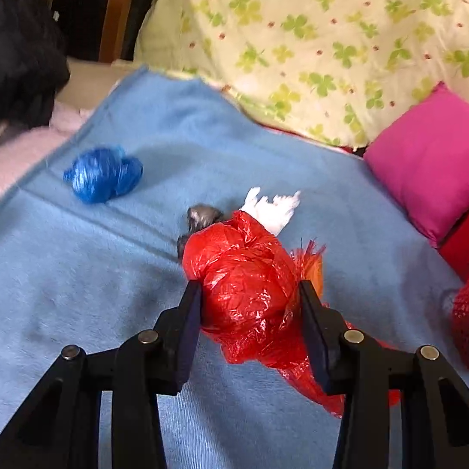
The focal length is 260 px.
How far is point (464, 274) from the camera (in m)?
0.39
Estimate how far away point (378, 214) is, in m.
0.47
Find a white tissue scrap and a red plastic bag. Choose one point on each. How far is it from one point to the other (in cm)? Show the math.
White tissue scrap: at (275, 214), depth ≈ 32.0 cm
Red plastic bag: at (246, 272), depth ≈ 11.4 cm
Difference across the image ≈ 4.4 cm
Depth difference = 32.0 - 11.4 = 20.6 cm
Distance = sqrt(difference across the image^2 + depth difference^2) = sqrt(4.4^2 + 20.6^2) = 21.1 cm
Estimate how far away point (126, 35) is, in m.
0.69
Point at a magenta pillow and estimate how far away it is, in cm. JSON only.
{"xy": [441, 154], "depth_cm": 43.8}
